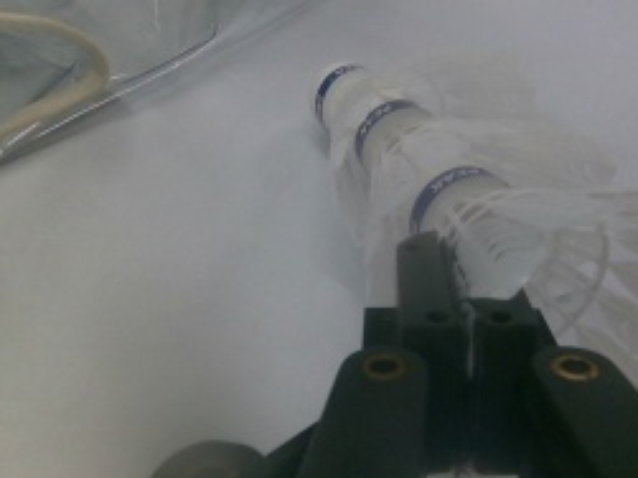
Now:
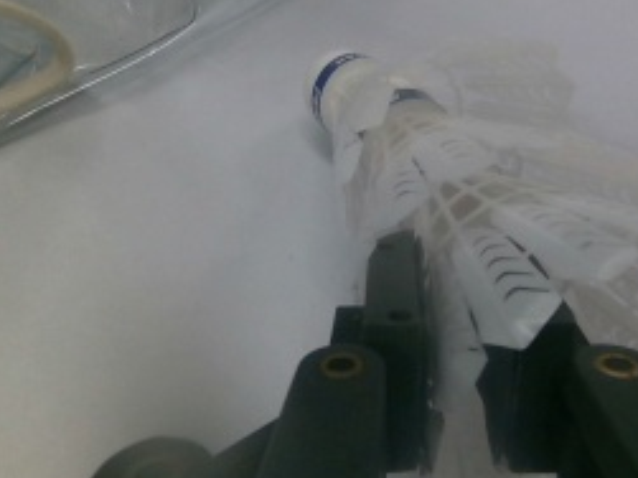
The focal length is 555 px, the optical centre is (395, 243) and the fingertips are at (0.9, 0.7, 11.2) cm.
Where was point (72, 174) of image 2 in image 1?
[106, 171]
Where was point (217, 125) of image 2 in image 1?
[233, 129]
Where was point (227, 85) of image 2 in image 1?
[243, 93]
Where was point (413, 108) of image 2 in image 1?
[403, 116]
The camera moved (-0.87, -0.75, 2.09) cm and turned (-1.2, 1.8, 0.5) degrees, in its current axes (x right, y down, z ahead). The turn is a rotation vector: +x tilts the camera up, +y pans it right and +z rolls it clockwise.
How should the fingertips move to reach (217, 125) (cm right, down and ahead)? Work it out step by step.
Same point in image 1: (233, 129)
Lens distortion: small
Corrected for the turn = (233, 129) rotated by (1.2, -1.8, -0.5) degrees = (212, 117)
Shift in y = 117 − 125 = -8 px, too small to triangulate
Depth by eye ≈ 19.0 cm
Right of the camera = (x − centre x) × depth ÷ focal length = (217 − 395) × 19.0 ÷ 555 = -6.1 cm
Down from the camera = (y − centre y) × depth ÷ focal length = (125 − 243) × 19.0 ÷ 555 = -4.0 cm
Offset = (right, down, depth) − fingertips = (-6.1, -4.0, 19.0) − (0.9, 0.7, 11.2) = (-7.0, -4.7, 7.8) cm
Would closing now pinch that exact spot? no
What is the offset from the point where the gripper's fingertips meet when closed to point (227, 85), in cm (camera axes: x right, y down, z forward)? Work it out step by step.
Same point in image 1: (243, 93)
Lens distortion: small
Corrected for the turn = (243, 93) rotated by (1.2, -1.8, -0.5) degrees = (222, 80)
Shift in x = 222 − 227 = -5 px, too small to triangulate
Depth by eye ≈ 20.2 cm
Right of the camera = (x − centre x) × depth ÷ focal length = (227 − 395) × 20.2 ÷ 555 = -6.1 cm
Down from the camera = (y − centre y) × depth ÷ focal length = (85 − 243) × 20.2 ÷ 555 = -5.8 cm
Offset = (right, down, depth) − fingertips = (-6.1, -5.8, 20.2) − (0.9, 0.7, 11.2) = (-7.0, -6.5, 9.0) cm
Would closing now pinch that exact spot? no
